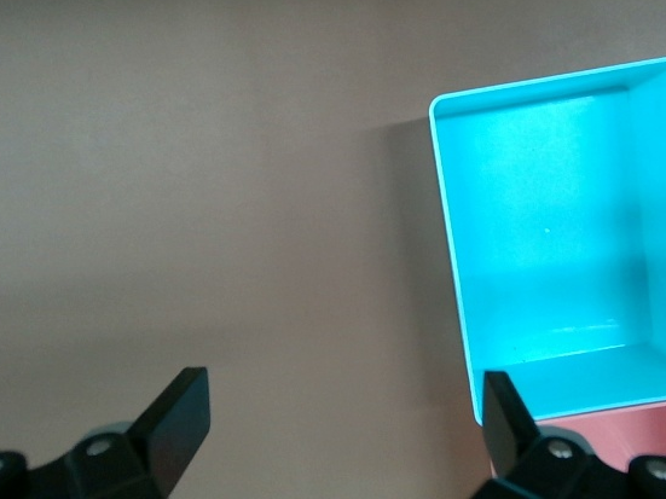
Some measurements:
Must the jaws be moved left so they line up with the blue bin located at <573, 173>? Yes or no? No.
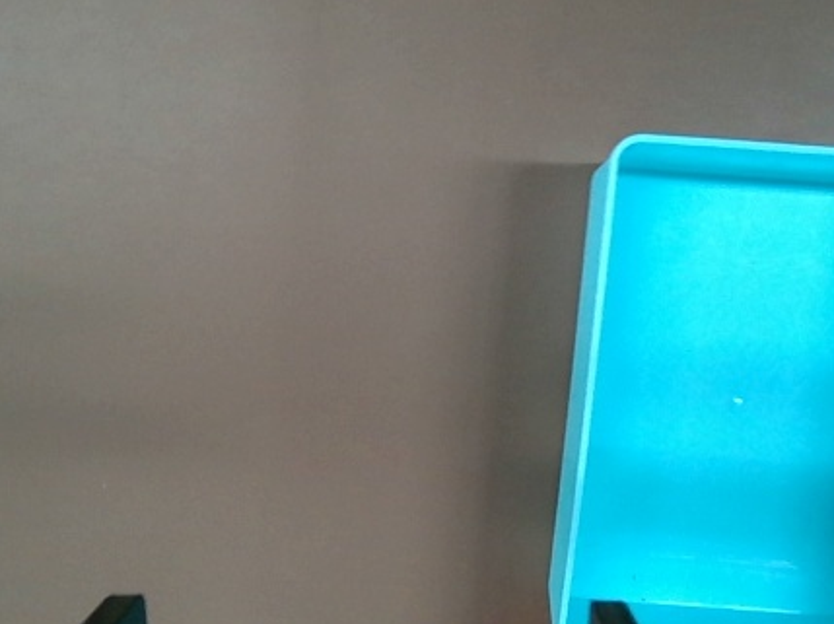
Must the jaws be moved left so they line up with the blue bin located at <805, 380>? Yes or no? No.
